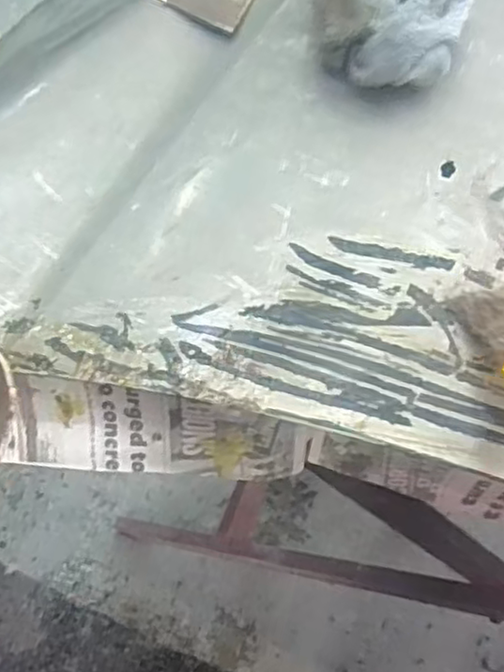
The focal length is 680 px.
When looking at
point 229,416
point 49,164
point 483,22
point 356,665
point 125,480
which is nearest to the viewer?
point 229,416

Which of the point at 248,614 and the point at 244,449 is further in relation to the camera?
the point at 248,614

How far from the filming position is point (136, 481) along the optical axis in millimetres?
1379

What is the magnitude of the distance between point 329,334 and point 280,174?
0.150 meters

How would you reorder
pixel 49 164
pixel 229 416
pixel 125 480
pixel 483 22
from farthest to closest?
pixel 125 480
pixel 483 22
pixel 49 164
pixel 229 416

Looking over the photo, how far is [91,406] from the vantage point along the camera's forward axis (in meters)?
0.529

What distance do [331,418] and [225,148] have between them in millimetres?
255

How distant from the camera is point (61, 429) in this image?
53.7 cm

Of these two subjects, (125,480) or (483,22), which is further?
(125,480)

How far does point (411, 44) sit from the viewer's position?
56.7cm

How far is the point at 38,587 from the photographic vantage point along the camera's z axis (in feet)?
4.219

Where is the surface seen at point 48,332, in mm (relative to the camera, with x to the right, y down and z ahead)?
(-150, -2, 508)

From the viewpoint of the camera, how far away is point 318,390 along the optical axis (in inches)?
18.86

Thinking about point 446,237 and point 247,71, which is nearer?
point 446,237

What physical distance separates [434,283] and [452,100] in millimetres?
184

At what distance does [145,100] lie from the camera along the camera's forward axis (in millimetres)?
613

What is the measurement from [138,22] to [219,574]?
98.3 centimetres

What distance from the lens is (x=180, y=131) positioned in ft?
1.957

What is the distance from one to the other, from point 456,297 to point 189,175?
0.775 feet

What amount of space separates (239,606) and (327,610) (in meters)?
0.167

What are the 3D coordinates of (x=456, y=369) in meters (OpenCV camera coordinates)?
(0.146, 0.024, 0.483)

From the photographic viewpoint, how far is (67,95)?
2.021 ft

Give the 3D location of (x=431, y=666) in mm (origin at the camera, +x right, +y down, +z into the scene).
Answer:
(337, 622, 1230)
